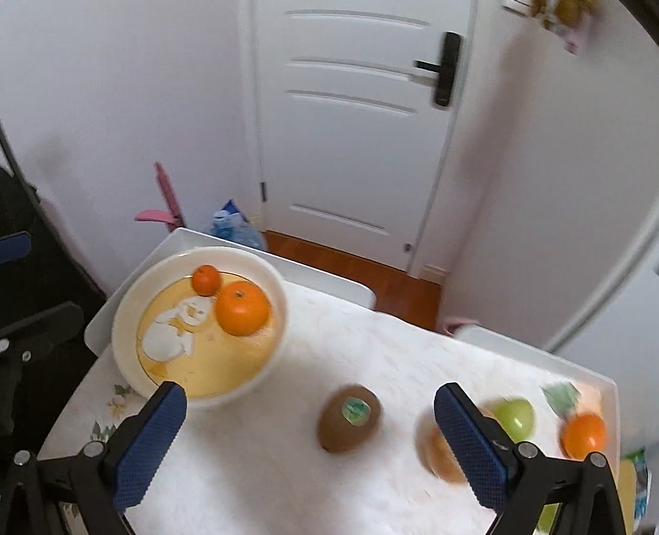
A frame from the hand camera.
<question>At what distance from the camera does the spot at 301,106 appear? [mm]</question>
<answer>1019</answer>
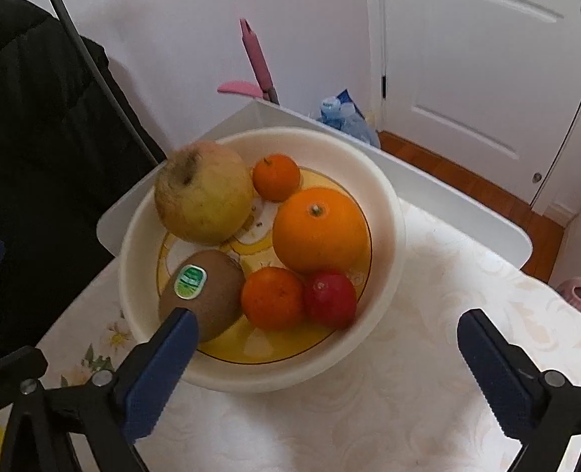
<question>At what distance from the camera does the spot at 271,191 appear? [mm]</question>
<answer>219</answer>
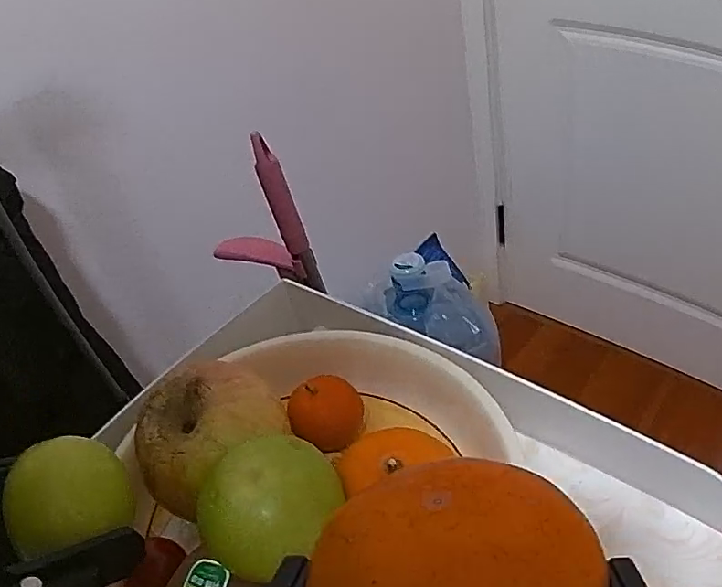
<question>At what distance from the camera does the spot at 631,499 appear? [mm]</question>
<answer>204</answer>
